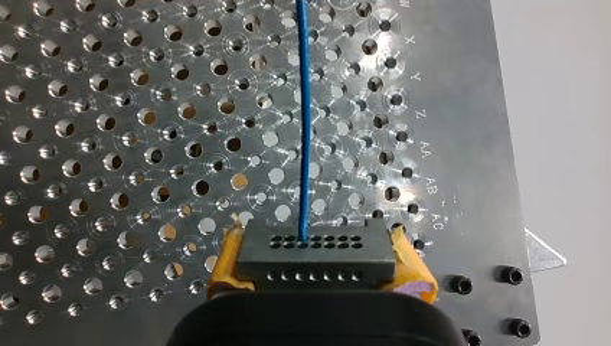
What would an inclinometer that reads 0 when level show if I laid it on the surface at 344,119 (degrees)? ~0 deg
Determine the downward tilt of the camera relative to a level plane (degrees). ~84 deg
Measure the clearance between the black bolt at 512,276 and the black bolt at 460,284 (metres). ~0.019 m
